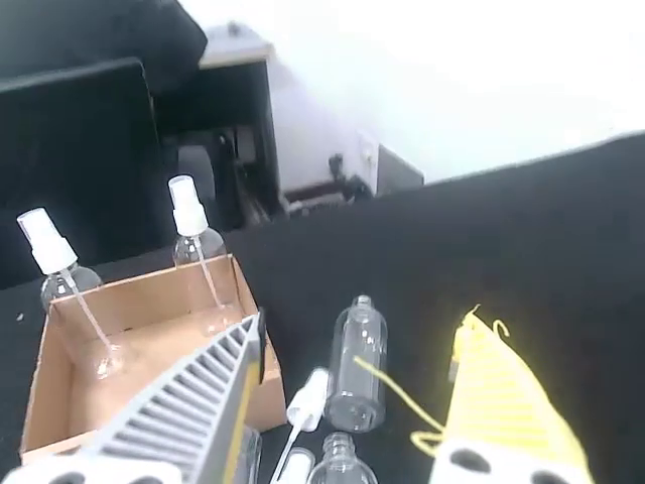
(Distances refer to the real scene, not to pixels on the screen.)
Straight-line distance, pixel <185, 345> to pixel <36, 311>: 17 cm.
Of pixel <309, 65> and pixel <383, 238>, the camera is farther from pixel <309, 65>.
For pixel <129, 208> versus pixel <185, 345>, the deeper object is pixel <129, 208>.
